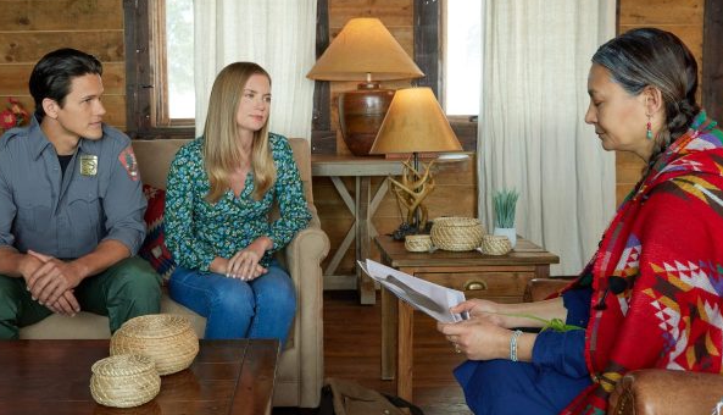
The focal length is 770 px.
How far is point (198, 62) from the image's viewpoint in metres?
4.07

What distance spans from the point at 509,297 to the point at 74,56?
57.5 inches

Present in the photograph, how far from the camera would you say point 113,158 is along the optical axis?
2356mm

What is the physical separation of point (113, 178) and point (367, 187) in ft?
5.86

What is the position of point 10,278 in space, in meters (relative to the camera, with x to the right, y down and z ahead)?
(-0.99, 0.20, 2.14)

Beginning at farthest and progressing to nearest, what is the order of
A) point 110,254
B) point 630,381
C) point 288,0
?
point 288,0, point 110,254, point 630,381

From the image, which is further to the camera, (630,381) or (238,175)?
(238,175)

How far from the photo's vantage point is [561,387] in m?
1.36

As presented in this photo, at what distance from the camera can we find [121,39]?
164 inches

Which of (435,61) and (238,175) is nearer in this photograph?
(238,175)

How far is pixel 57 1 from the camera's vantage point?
163 inches

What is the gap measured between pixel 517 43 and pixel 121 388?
3295mm

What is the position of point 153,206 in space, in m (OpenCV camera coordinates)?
(-0.70, 0.00, 2.54)

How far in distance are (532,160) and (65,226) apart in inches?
104

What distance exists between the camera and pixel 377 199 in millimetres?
3930

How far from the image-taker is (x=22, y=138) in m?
2.29

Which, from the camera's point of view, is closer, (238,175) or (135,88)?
(238,175)

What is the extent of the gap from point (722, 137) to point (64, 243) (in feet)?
6.03

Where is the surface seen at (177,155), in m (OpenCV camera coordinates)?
(-0.57, -0.16, 2.37)

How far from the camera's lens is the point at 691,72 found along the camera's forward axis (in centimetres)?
132

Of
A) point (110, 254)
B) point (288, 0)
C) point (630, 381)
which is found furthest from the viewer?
point (288, 0)

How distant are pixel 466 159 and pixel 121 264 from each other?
2.46 meters

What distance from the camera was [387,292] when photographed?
2.50 m
